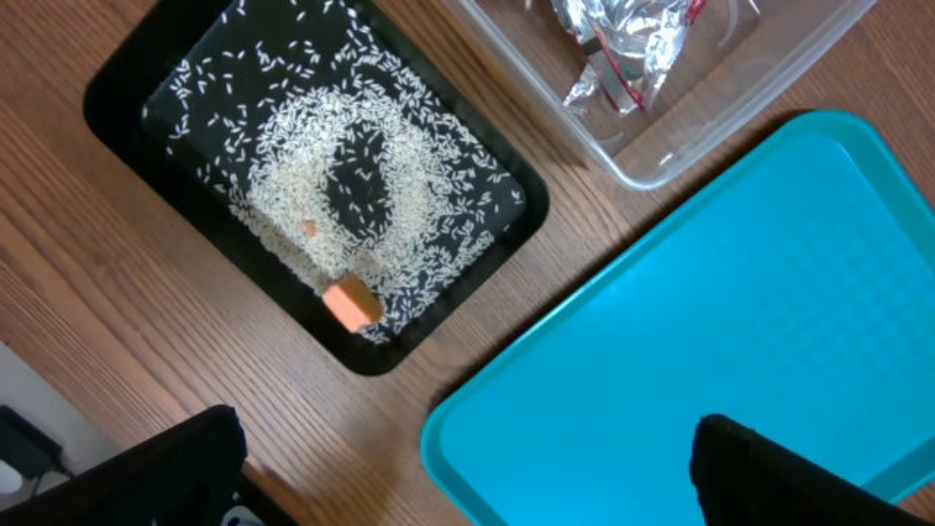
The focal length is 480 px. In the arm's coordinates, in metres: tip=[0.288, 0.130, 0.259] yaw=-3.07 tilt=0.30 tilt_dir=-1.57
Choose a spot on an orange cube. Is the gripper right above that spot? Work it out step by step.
Orange cube: pixel (352, 304)
Going straight down, the gripper lands at: (460, 255)
Gap right in the picture ≈ -0.072 m
Gap up in the picture ≈ -0.029 m
Picture right, in the arm's axes = (cos(yaw), sin(yaw)) = (cos(-3.07), sin(-3.07)) = (-0.997, -0.072)
Picture up, in the arm's axes = (-sin(yaw), cos(yaw)) = (0.072, -0.997)
Move = gap right · picture right + gap up · picture up = -0.072 · (-0.997, -0.072) + (-0.029) · (0.072, -0.997) = (0.070, 0.034) m
Target = tip + move = (0.288, 0.130) + (0.070, 0.034) = (0.358, 0.164) m
Distance to move = √(0.070² + 0.034²) = 0.078 m
Lined up (within 0.02 m)? 0.078 ≥ 0.02, so no
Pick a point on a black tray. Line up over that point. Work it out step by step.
Black tray: pixel (132, 101)
Going straight down, the gripper lands at: (460, 255)
Gap right in the picture ≈ -0.229 m
Gap up in the picture ≈ 0.108 m
Picture right, in the arm's axes = (cos(yaw), sin(yaw)) = (cos(-3.07), sin(-3.07)) = (-0.997, -0.072)
Picture up, in the arm's axes = (-sin(yaw), cos(yaw)) = (0.072, -0.997)
Move = gap right · picture right + gap up · picture up = -0.229 · (-0.997, -0.072) + 0.108 · (0.072, -0.997) = (0.236, -0.091) m
Target = tip + move = (0.288, 0.130) + (0.236, -0.091) = (0.524, 0.039) m
Distance to move = √(0.236² + (-0.091)²) = 0.253 m
Lined up already (within 0.02 m)? 0.253 ≥ 0.02, so no
